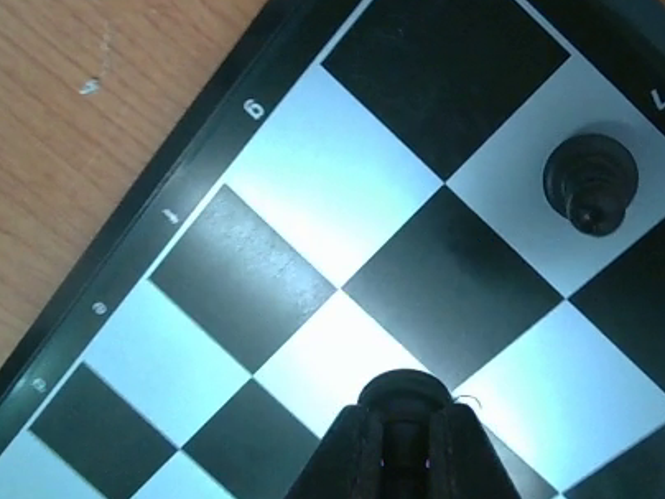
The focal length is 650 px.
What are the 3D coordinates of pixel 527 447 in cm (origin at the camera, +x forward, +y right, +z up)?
(13.1, 4.0, -4.1)

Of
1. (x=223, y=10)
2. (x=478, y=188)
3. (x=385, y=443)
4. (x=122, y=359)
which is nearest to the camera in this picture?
(x=385, y=443)

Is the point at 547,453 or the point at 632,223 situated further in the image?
the point at 547,453

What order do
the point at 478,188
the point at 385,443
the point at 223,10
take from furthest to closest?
1. the point at 223,10
2. the point at 478,188
3. the point at 385,443

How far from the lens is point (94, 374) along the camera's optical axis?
6.41 inches

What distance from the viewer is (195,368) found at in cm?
15.2

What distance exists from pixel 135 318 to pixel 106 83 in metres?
0.055

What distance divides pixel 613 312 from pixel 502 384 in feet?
0.087

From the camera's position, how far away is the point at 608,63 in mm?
101

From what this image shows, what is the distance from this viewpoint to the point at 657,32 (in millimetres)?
97

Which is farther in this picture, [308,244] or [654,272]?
[308,244]

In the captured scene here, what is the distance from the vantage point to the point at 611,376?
12.0 cm

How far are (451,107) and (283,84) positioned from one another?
0.032m

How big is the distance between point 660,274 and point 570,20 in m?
0.047

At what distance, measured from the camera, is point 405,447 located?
0.093 meters

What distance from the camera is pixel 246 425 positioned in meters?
0.153

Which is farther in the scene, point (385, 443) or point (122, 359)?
point (122, 359)

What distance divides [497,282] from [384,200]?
0.087 feet

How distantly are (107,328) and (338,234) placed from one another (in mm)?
63

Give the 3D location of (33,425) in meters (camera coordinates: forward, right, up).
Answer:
(0.176, -0.076, -0.045)

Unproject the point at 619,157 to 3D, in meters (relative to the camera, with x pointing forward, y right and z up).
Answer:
(0.100, 0.047, 0.015)

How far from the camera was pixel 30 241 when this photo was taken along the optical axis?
6.98 inches

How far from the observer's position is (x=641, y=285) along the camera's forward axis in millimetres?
112
